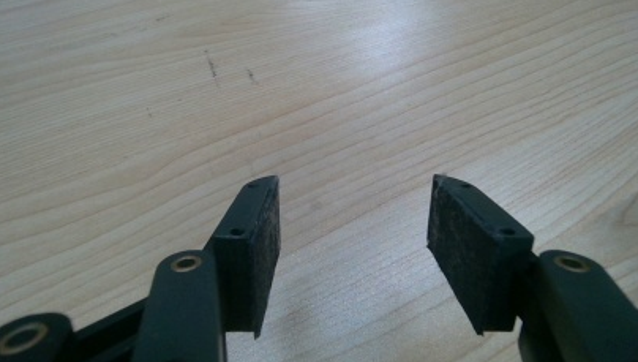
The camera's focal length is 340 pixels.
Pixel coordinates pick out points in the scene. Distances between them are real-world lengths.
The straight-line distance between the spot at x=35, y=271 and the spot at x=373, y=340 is 146 mm.
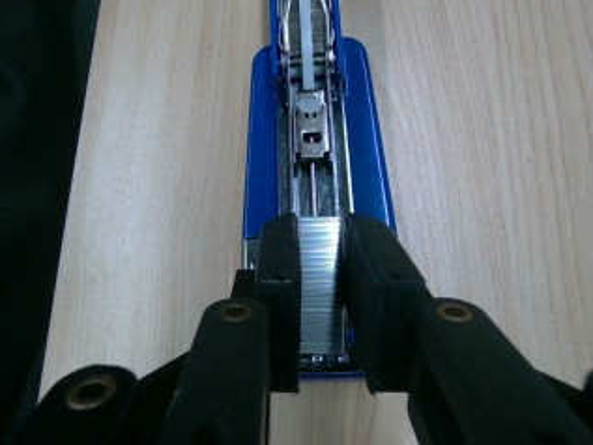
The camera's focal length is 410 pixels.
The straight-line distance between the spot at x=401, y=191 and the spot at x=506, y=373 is 110 mm.
